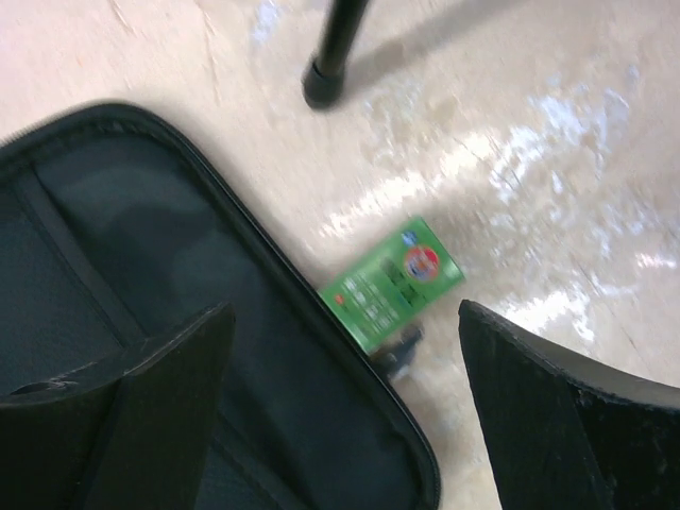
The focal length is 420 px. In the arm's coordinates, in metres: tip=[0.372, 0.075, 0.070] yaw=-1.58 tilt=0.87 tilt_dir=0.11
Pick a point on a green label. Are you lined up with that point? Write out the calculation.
Green label: at (409, 270)
Spot straight below the gripper: (358, 300)
Error right in the image: about 0.023 m
Error up in the image: about 0.014 m
Image right, in the arm's axes = (cos(yaw), sin(yaw)) = (cos(-1.58), sin(-1.58)) = (-0.009, -1.000)
Image up, in the arm's axes = (-sin(yaw), cos(yaw)) = (1.000, -0.009)
Move = error right * image right + error up * image up = 0.023 * (-0.009, -1.000) + 0.014 * (1.000, -0.009) = (0.014, -0.023) m
Target = tip + move = (0.372, 0.075) + (0.014, -0.023) = (0.386, 0.052) m
Distance to move = sqrt(0.014^2 + (-0.023)^2) = 0.027 m
Lined up (within 0.02 m)? 0.027 >= 0.02, so no
